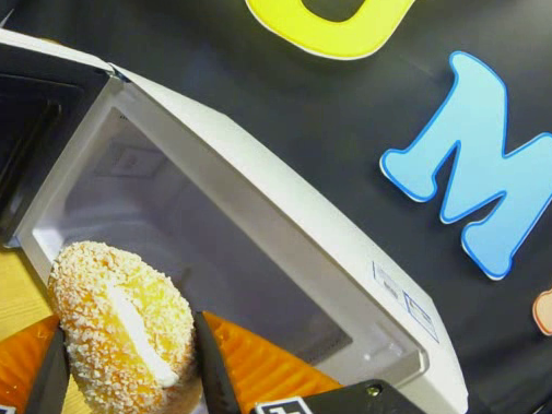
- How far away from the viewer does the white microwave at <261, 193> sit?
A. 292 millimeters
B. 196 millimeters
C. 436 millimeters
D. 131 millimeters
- B.
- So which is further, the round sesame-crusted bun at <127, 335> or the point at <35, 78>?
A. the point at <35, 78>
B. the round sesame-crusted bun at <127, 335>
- A.
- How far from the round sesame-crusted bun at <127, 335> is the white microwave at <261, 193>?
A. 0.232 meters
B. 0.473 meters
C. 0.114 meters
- C.
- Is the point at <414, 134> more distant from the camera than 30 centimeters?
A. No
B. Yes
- B.
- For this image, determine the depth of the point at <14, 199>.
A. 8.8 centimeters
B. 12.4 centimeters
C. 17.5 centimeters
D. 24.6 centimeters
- D.
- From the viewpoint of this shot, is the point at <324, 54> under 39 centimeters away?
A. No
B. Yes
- A.
